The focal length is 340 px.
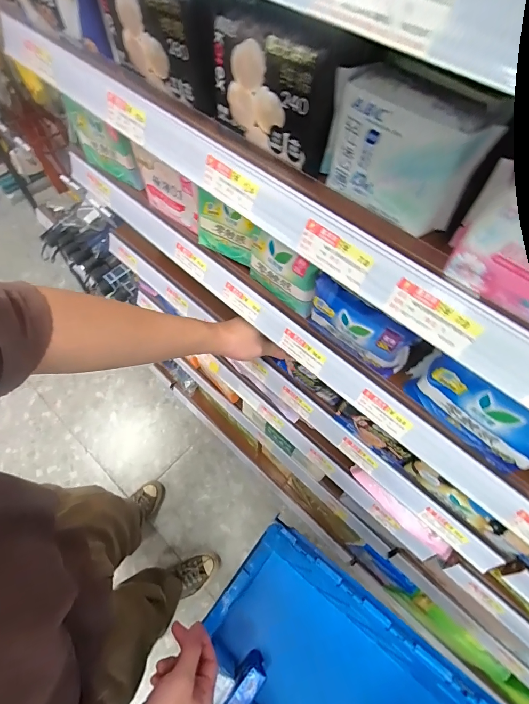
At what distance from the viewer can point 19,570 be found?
324 millimetres

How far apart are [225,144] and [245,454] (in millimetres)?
1216

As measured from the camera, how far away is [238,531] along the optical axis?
4.418 feet

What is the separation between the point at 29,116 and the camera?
99.6 centimetres

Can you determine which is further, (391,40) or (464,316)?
(464,316)

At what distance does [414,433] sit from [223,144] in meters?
0.346

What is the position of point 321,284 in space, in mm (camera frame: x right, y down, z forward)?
(55, -66, 333)

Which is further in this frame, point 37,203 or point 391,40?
point 37,203

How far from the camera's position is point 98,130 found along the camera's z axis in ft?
1.600

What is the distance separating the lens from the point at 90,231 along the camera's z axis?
114.6cm

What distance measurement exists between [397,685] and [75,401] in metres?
1.602

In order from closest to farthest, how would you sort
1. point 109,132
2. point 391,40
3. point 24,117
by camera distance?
1. point 391,40
2. point 109,132
3. point 24,117

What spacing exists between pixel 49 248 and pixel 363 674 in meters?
1.501

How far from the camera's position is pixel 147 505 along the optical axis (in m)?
1.378

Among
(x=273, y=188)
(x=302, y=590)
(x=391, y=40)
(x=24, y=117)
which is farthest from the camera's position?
(x=24, y=117)

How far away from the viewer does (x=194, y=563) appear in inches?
50.35

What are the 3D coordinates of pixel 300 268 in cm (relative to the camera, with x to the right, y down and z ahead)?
(3.7, -8.7, 35.9)

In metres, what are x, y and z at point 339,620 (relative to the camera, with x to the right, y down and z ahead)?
(0.184, 0.657, 0.842)

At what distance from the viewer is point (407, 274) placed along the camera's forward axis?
24.5 centimetres

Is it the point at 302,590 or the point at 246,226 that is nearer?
the point at 246,226

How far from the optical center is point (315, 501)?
1.141m

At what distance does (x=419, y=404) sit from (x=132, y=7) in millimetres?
437

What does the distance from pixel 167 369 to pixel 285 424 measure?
2.816ft
